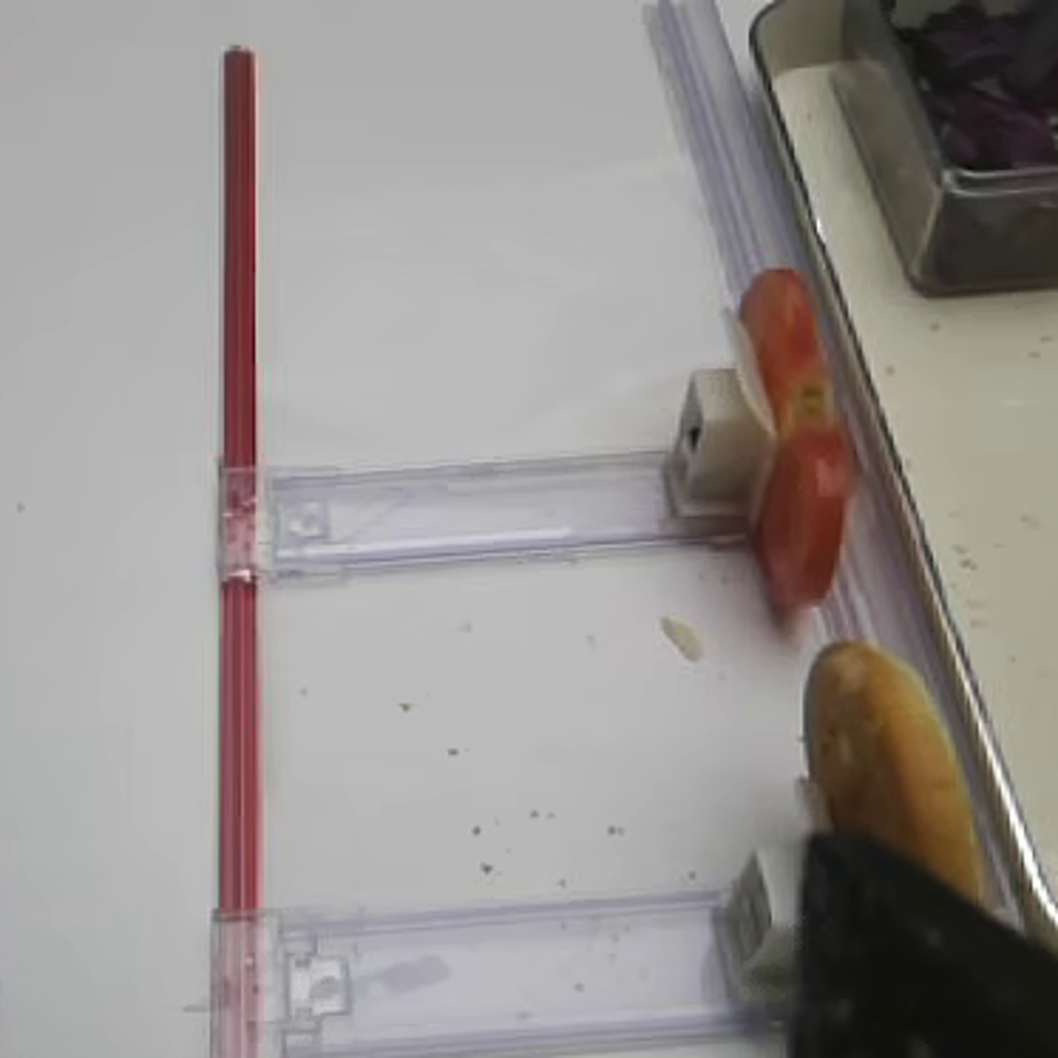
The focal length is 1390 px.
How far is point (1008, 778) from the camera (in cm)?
33.3
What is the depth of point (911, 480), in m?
0.41
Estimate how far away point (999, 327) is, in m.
0.44
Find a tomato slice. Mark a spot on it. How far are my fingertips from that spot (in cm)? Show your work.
Where the fingertips would meet: at (395, 935), depth: about 12.1 cm
Tomato slice: at (806, 497), depth: about 34.0 cm
Ahead = object depth - fingertip depth = 34.0 - 12.1 = 21.9 cm
Right of the fingertips: about 10.2 cm
Down from the fingertips: about -5.7 cm
Distance = sqrt(ahead^2 + right^2 + down^2) = sqrt(21.9^2 + 10.2^2 + (-5.7)^2) = 24.8 cm
